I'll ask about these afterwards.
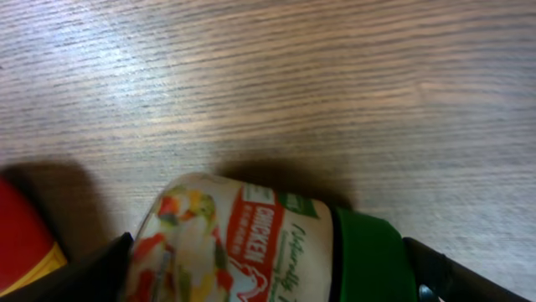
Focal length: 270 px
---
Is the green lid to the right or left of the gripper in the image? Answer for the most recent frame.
right
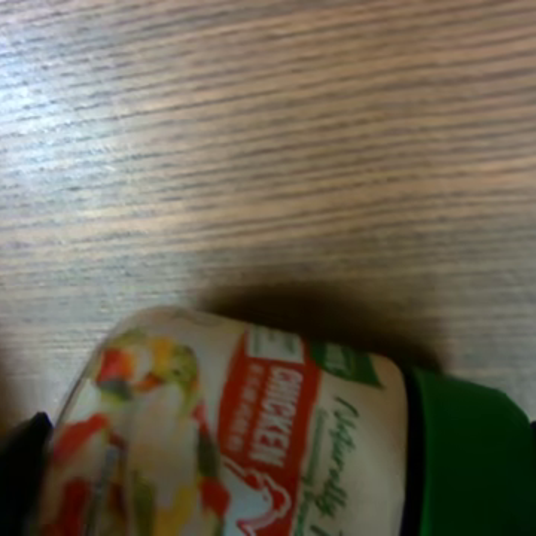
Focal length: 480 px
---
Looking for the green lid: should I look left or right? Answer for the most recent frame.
right
